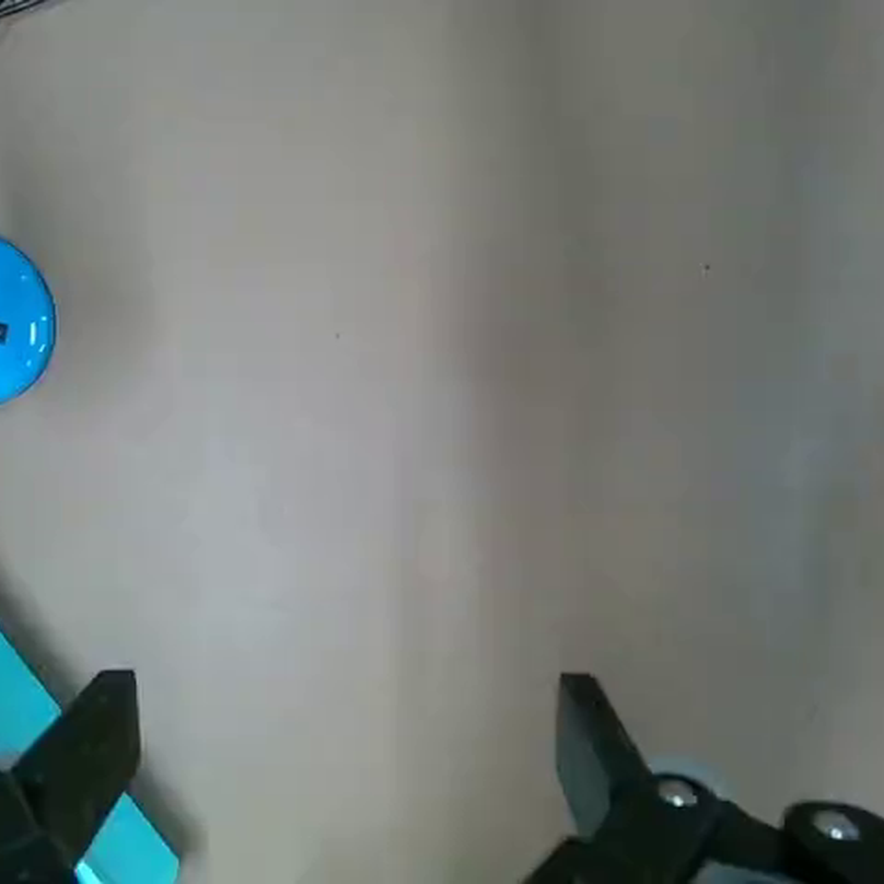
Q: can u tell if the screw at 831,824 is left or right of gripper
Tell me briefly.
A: Right, that's it.
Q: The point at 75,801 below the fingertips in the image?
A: Yes.
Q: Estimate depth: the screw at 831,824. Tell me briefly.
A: Maybe 89 millimeters.
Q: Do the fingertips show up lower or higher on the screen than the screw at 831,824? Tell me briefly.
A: In the photo, the fingertips appear higher than the screw at 831,824.
